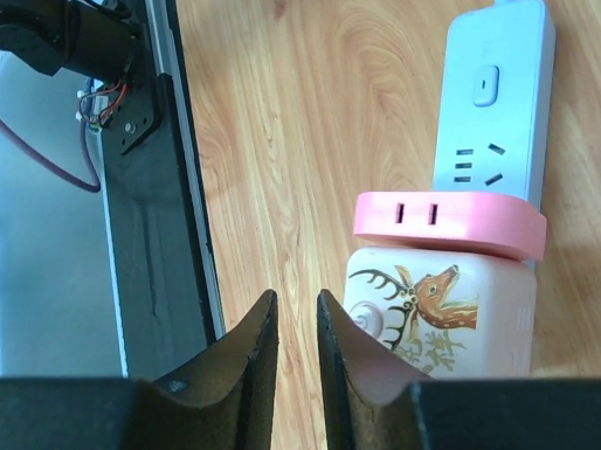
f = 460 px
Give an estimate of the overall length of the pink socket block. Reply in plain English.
Taking its longest dimension, the pink socket block measures about 6.8 cm.

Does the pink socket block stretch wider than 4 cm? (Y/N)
N

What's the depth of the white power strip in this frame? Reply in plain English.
From where the picture was taken, the white power strip is about 19.9 cm away.

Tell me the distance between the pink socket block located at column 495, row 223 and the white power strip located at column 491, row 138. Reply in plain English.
The straight-line distance between the pink socket block located at column 495, row 223 and the white power strip located at column 491, row 138 is 7.2 cm.

